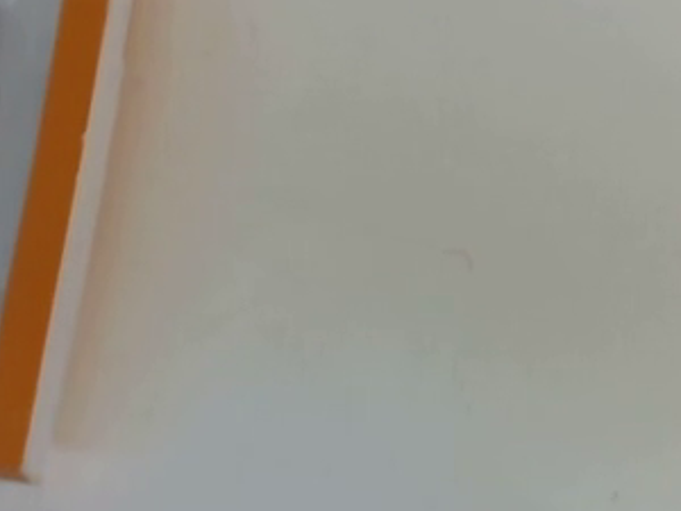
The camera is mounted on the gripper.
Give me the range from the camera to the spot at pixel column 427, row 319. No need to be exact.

Estimated at 261 millimeters.

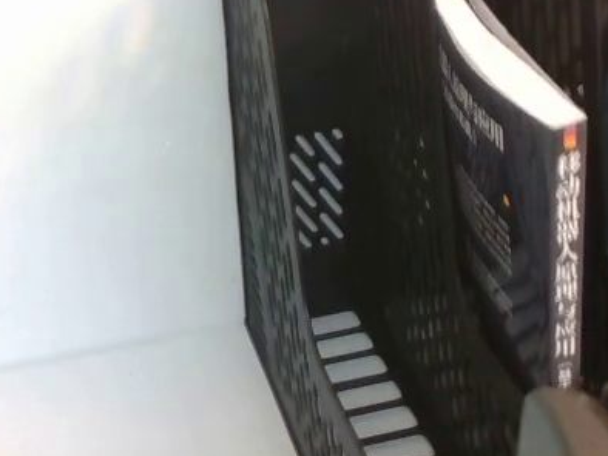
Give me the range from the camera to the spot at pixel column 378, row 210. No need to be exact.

Estimated at 574 millimeters.

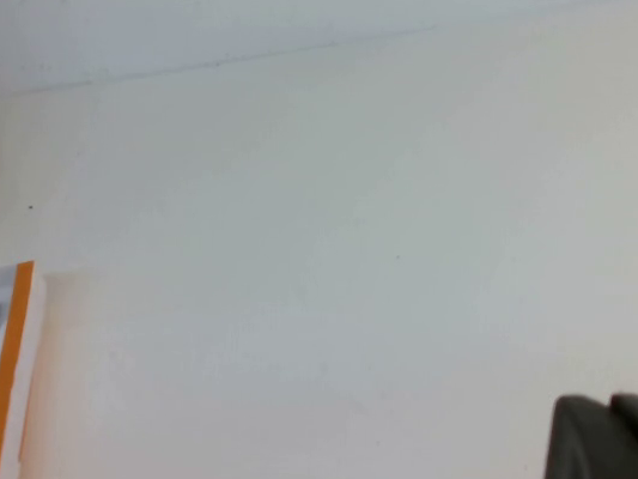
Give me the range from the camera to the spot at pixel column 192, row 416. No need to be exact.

Estimated at 314 millimeters.

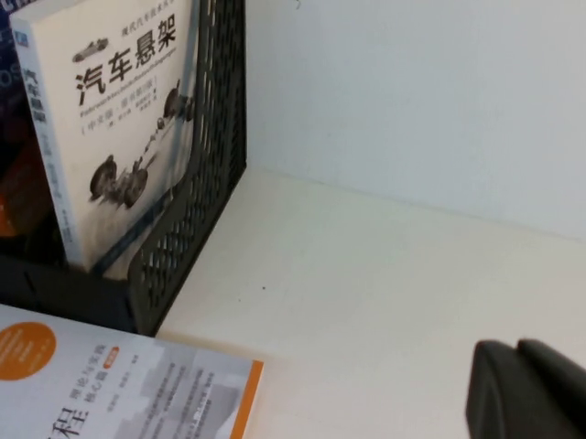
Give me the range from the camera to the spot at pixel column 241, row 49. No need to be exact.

Estimated at 530 millimeters.

